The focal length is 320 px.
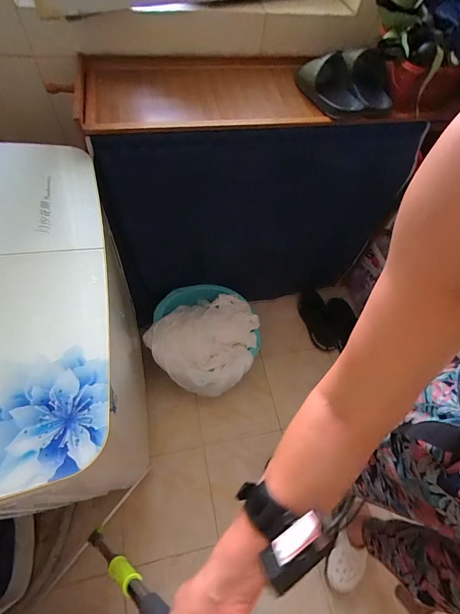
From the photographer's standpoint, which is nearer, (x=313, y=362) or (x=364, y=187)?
(x=364, y=187)

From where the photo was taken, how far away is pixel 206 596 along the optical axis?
324 mm

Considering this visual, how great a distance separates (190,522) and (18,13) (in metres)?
1.540

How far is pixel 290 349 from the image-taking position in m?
1.433

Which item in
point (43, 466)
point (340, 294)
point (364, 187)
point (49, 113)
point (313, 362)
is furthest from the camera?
point (340, 294)

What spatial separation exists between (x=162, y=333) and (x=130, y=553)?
695 millimetres

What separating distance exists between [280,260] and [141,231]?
563mm

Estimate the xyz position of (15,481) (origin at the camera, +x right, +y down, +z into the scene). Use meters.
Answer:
(-0.276, 0.224, 0.415)

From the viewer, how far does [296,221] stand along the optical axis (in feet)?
3.586

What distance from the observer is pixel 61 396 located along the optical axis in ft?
1.562

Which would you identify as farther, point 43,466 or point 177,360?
point 177,360

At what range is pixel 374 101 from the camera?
0.844 meters

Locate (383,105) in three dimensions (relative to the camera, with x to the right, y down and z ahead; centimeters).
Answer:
(40.3, -52.7, 84.5)

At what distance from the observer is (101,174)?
82.8 cm

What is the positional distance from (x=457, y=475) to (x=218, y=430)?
977 mm

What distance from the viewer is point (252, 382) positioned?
1.364 meters

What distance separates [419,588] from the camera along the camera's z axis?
0.601 meters

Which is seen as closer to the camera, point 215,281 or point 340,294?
point 215,281

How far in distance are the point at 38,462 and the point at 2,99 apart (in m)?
1.207

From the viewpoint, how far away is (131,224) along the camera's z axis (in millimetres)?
1029

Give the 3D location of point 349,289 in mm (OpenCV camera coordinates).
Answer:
(579, -85, 1558)

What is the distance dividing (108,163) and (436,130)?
923 millimetres

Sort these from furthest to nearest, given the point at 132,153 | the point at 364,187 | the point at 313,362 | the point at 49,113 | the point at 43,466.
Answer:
the point at 313,362 → the point at 49,113 → the point at 364,187 → the point at 132,153 → the point at 43,466
